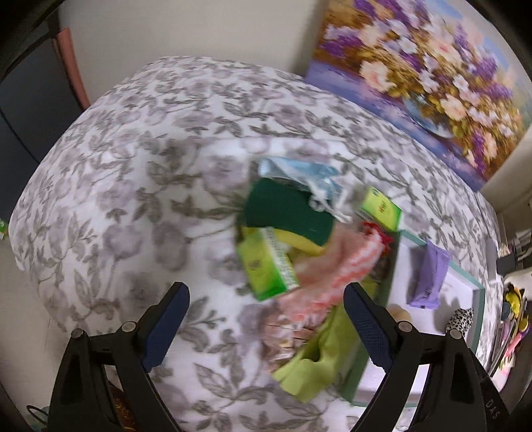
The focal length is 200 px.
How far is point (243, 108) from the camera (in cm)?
33.0
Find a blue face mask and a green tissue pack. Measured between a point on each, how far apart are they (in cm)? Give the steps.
Blue face mask: at (313, 177), depth ≈ 20.3 cm
Green tissue pack: at (268, 267), depth ≈ 18.6 cm
Gap in the image plane ≈ 10.0 cm
Depth gap = 20.3 - 18.6 = 1.7 cm
Distance = √(gap in the image plane² + depth gap²) = √(10.0² + 1.7²) = 10.1 cm
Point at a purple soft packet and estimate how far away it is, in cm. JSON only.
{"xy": [436, 258], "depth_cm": 21.4}
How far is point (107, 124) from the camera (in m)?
0.295
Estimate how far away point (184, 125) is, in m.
0.301
